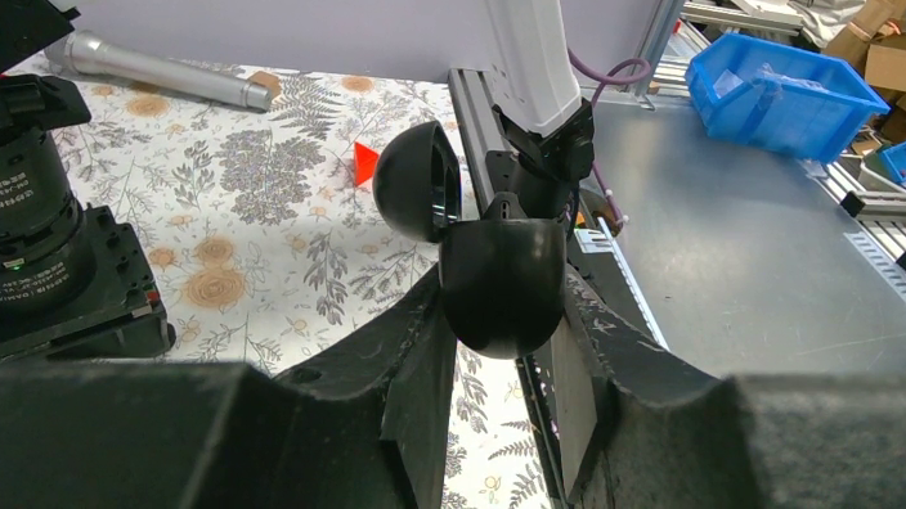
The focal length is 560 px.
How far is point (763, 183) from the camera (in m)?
0.755
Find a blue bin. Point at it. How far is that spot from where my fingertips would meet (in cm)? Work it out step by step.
Where the fingertips would meet: pixel (502, 276), depth ≈ 14.9 cm
Blue bin: pixel (763, 107), depth ≈ 77.3 cm
Ahead = object depth - fingertip depth = 77.3 - 14.9 = 62.4 cm
Right of the fingertips ≈ 35.7 cm
Down from the fingertips ≈ -15.8 cm
Total distance = √(ahead² + right² + down²) = √(62.4² + 35.7² + (-15.8)²) = 73.6 cm
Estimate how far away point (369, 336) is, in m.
0.093
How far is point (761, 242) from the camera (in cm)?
64.9
